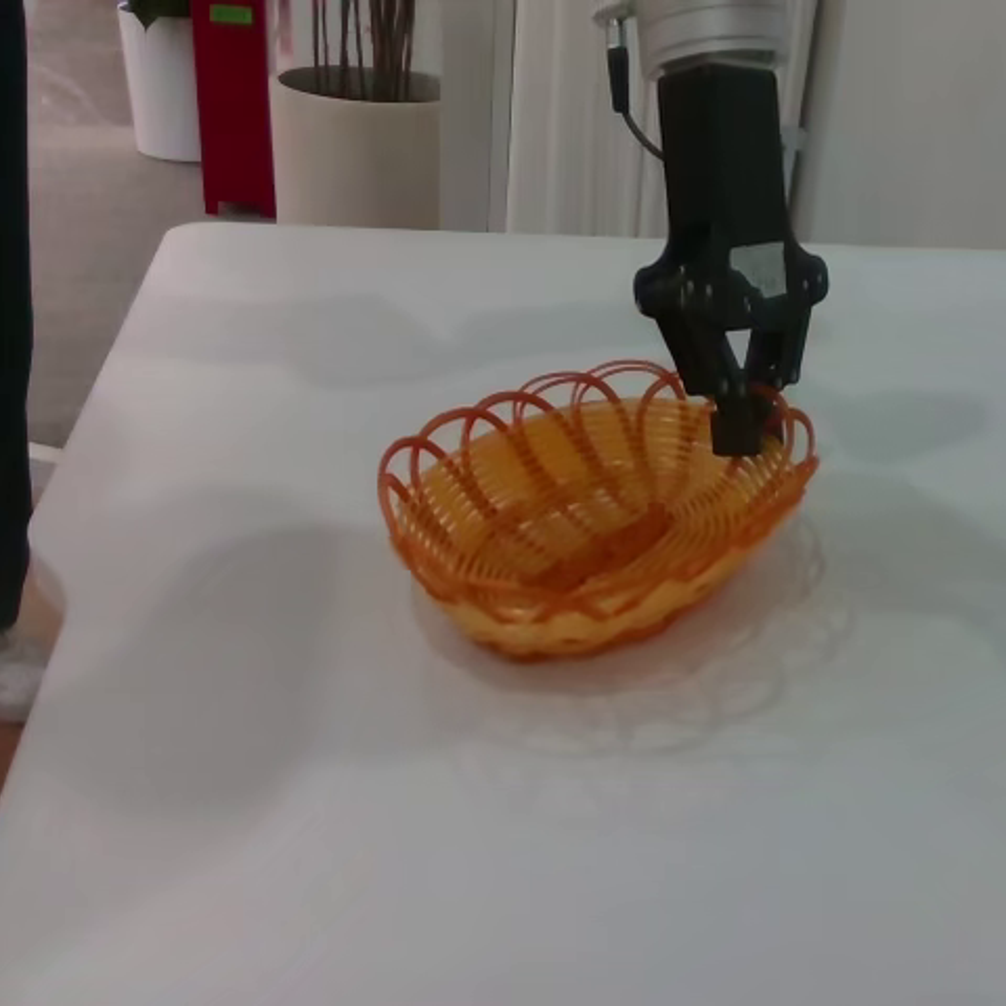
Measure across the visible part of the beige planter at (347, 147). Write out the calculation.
Actual size ≈ 32.4 cm
Edges: (273, 147), (439, 147)
Apparent size = 439 − 273 = 166 px
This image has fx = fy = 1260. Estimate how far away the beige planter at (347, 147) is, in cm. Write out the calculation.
Distance from the camera = focal length × actual size / apparent size = 1260 × 32.4 / 166 = 245.9 cm
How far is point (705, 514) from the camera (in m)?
0.50
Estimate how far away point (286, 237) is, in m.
0.82
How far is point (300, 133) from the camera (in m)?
2.47
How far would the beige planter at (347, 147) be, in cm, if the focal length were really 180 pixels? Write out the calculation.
Distance from the camera = focal length × actual size / apparent size = 180 × 32.4 / 166 = 35.1 cm
